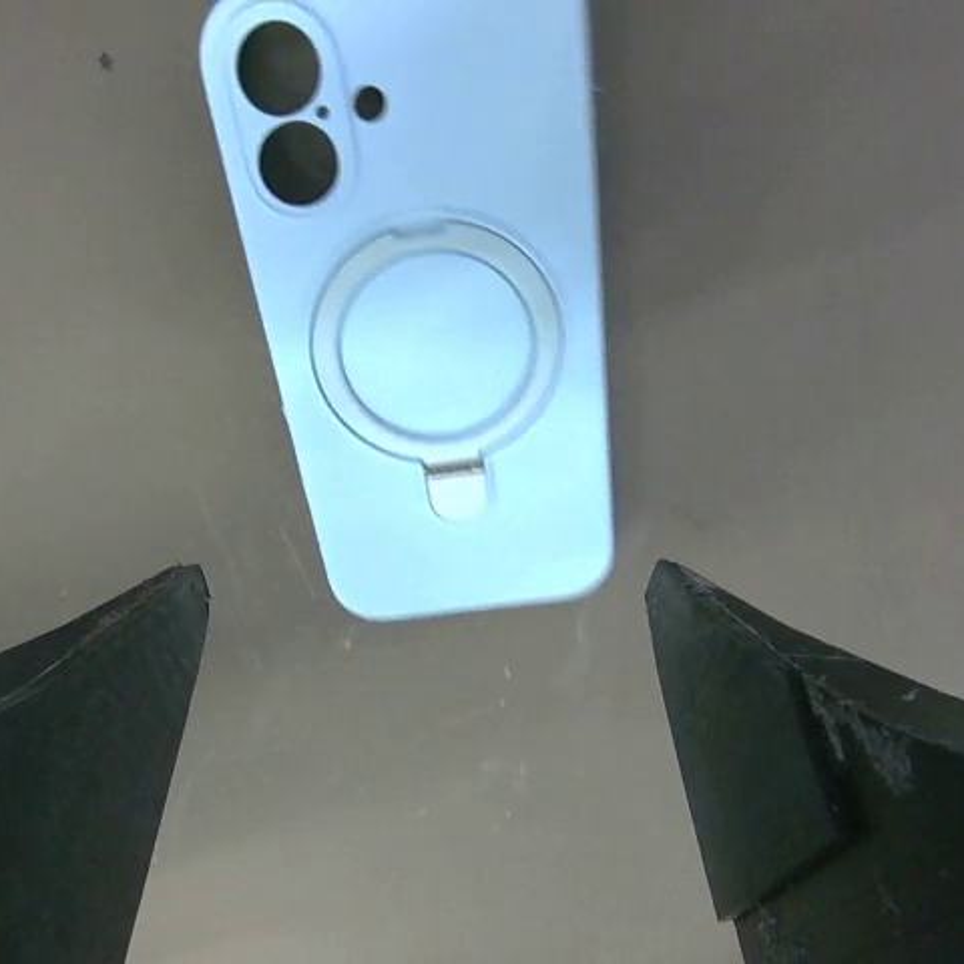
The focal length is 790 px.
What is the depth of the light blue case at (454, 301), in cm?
17.5
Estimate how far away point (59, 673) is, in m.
0.093
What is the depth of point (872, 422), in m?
0.196
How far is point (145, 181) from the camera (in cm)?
17.3
